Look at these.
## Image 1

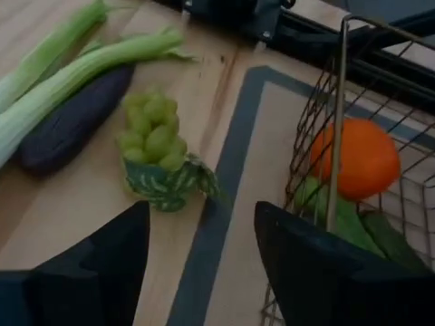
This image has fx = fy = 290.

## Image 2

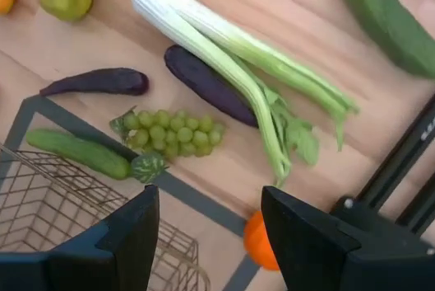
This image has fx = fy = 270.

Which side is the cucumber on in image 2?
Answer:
right
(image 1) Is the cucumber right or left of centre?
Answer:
right
